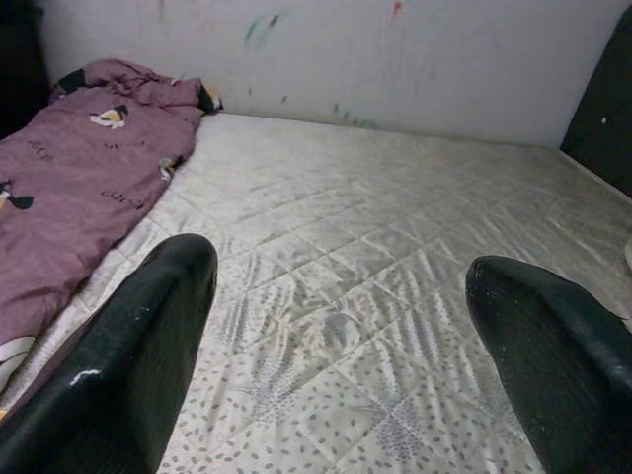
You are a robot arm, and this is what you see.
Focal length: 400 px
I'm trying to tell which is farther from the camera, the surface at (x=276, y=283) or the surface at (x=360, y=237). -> the surface at (x=360, y=237)
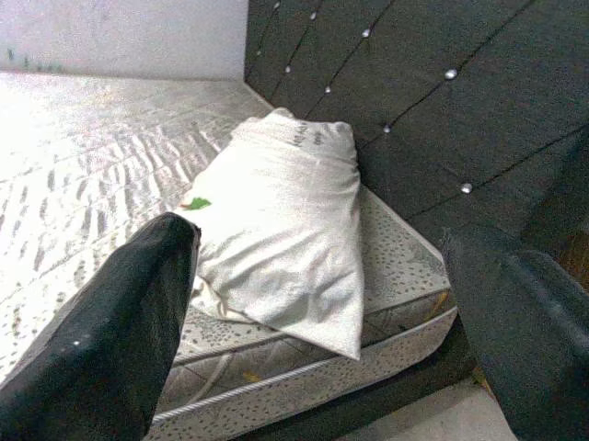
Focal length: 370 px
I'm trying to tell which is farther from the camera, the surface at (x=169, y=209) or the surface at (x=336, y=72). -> the surface at (x=336, y=72)
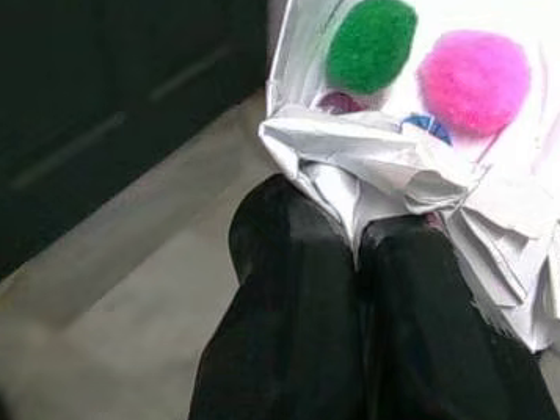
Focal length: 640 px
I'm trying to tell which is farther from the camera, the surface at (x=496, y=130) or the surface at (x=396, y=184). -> the surface at (x=496, y=130)
